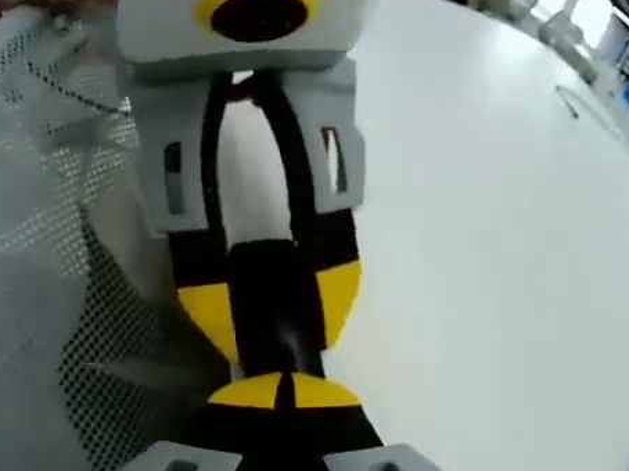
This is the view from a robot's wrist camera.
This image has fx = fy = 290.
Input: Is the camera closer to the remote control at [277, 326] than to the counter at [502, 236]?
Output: yes
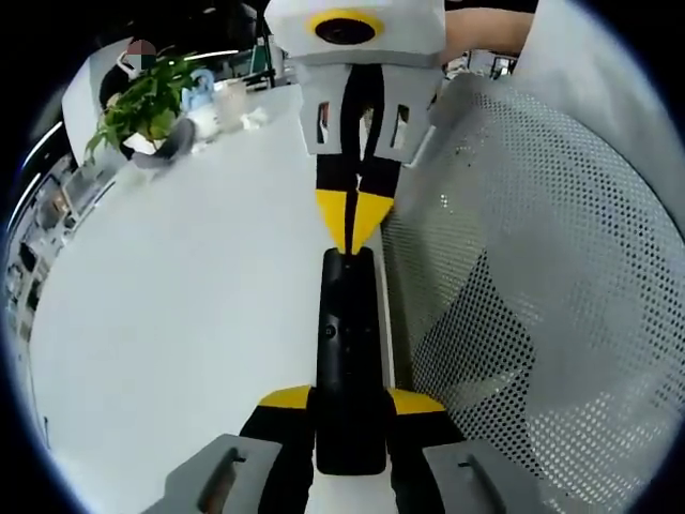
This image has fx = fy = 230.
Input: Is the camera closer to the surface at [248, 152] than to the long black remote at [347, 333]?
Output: no
